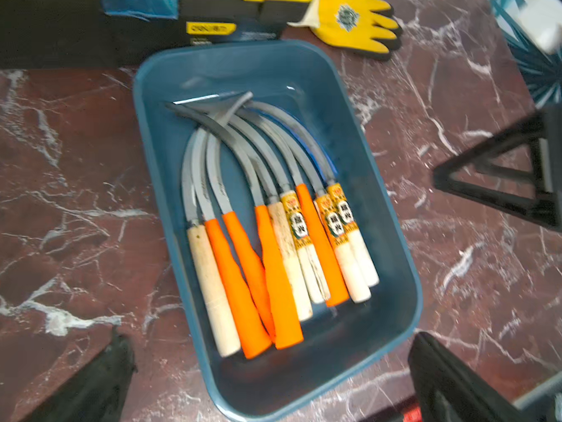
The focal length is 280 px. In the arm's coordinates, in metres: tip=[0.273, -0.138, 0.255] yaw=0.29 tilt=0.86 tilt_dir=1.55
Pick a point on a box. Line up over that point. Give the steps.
Box: pixel (263, 69)
Where the gripper would land: (201, 308)
Offset right in the image: about 0.058 m
Offset up in the image: about 0.279 m
Image right, in the arm's axes = (cos(yaw), sin(yaw)) = (cos(0.29), sin(0.29)) = (0.958, 0.286)
Image up, in the arm's axes = (-sin(yaw), cos(yaw)) = (-0.286, 0.958)
Move = offset right * image right + offset up * image up = 0.058 * (0.958, 0.286) + 0.279 * (-0.286, 0.958) = (-0.024, 0.284) m
Goal = tip + move = (0.273, -0.138) + (-0.024, 0.284) = (0.249, 0.146) m
Distance to move = sqrt((-0.024)^2 + 0.284^2) = 0.285 m
Already lined up (within 0.02 m)? 0.285 >= 0.02, so no
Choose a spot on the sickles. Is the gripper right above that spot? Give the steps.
Sickles: pixel (276, 239)
Where the gripper would land: (201, 308)
Offset right in the image: about 0.081 m
Offset up in the image: about 0.070 m
Image right, in the arm's axes = (cos(yaw), sin(yaw)) = (cos(0.29), sin(0.29)) = (0.958, 0.286)
Image up, in the arm's axes = (-sin(yaw), cos(yaw)) = (-0.286, 0.958)
Move = offset right * image right + offset up * image up = 0.081 * (0.958, 0.286) + 0.070 * (-0.286, 0.958) = (0.058, 0.090) m
Goal = tip + move = (0.273, -0.138) + (0.058, 0.090) = (0.331, -0.048) m
Distance to move = sqrt(0.058^2 + 0.090^2) = 0.107 m
Lined up (within 0.02 m)? 0.107 >= 0.02, so no
